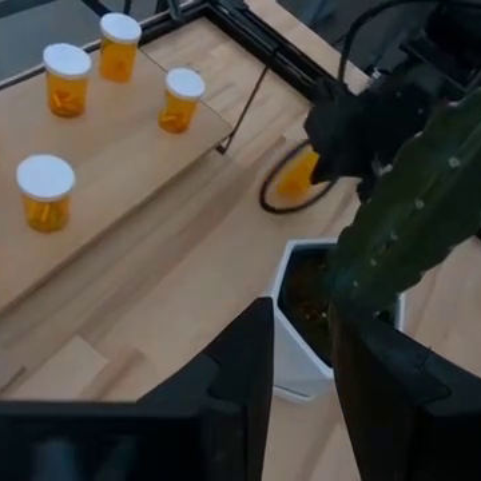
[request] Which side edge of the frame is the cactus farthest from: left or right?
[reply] left
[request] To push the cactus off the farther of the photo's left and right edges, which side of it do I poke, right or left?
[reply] right
